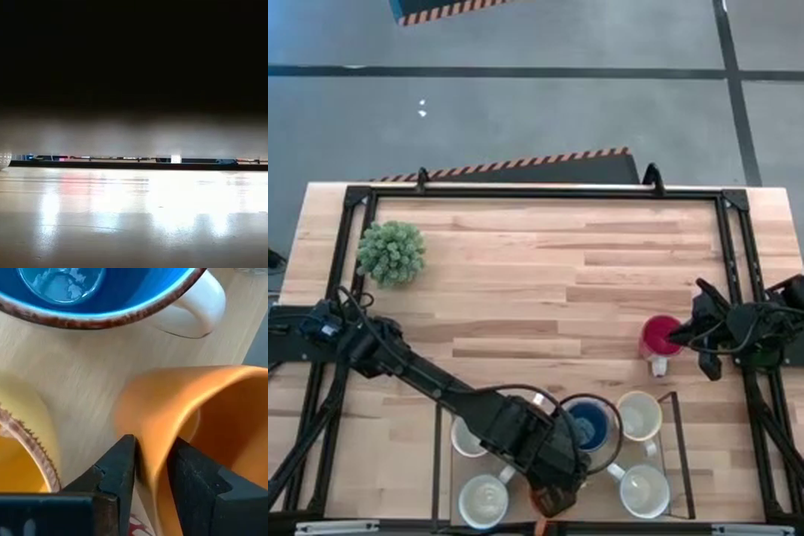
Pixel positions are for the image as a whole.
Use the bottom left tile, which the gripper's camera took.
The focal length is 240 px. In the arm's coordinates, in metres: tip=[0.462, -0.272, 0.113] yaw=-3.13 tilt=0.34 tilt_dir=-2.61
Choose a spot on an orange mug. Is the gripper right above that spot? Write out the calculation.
Orange mug: pixel (242, 429)
Where the gripper would land: (123, 419)
Error right in the image ≈ 0.057 m
Error up in the image ≈ 0.000 m
Image right, in the arm's axes = (cos(yaw), sin(yaw)) = (cos(-3.13), sin(-3.13)) = (-1.000, -0.012)
Image up, in the arm's axes = (-sin(yaw), cos(yaw)) = (0.012, -1.000)
Move = error right × image right + error up × image up = 0.057 × (-1.000, -0.012) + 0.000 × (0.012, -1.000) = (-0.057, -0.001) m
Goal = tip + move = (0.462, -0.272) + (-0.057, -0.001) = (0.405, -0.273) m
Length of the move = √((-0.057)² + (-0.001)²) = 0.057 m
Lined up (within 0.02 m)? 0.057 ≥ 0.02, so no
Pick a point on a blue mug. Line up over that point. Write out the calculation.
Blue mug: pixel (70, 295)
Where the gripper would land: (123, 419)
Error right in the image ≈ -0.029 m
Error up in the image ≈ 0.079 m
Image right, in the arm's axes = (cos(yaw), sin(yaw)) = (cos(-3.13), sin(-3.13)) = (-1.000, -0.012)
Image up, in the arm's axes = (-sin(yaw), cos(yaw)) = (0.012, -1.000)
Move = error right × image right + error up × image up = -0.029 × (-1.000, -0.012) + 0.079 × (0.012, -1.000) = (0.030, -0.079) m
Goal = tip + move = (0.462, -0.272) + (0.030, -0.079) = (0.492, -0.351) m
Length of the move = √(0.030² + (-0.079)²) = 0.085 m
Lined up to begin with (within 0.02 m)? 0.085 ≥ 0.02, so no
